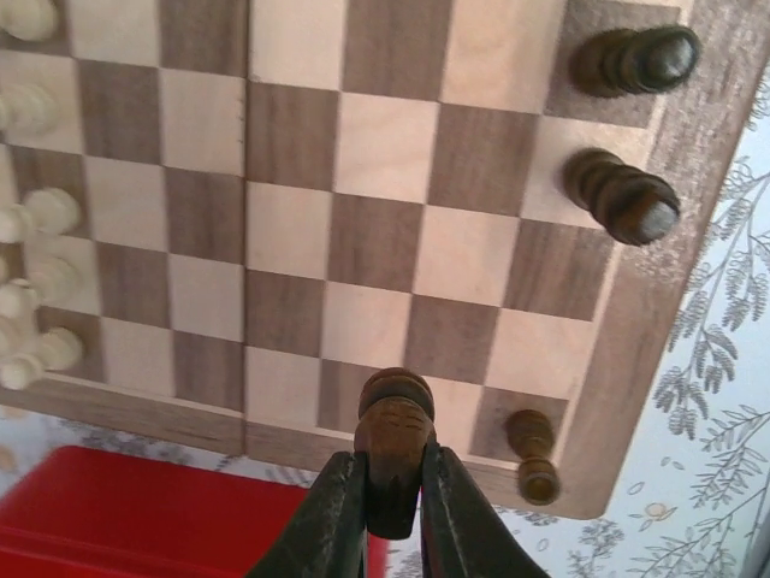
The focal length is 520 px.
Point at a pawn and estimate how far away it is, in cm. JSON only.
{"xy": [45, 216], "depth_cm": 17.6}
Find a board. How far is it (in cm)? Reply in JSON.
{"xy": [307, 149], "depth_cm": 16.4}
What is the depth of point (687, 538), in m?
0.226
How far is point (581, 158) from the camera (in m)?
0.148
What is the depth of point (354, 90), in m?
0.156
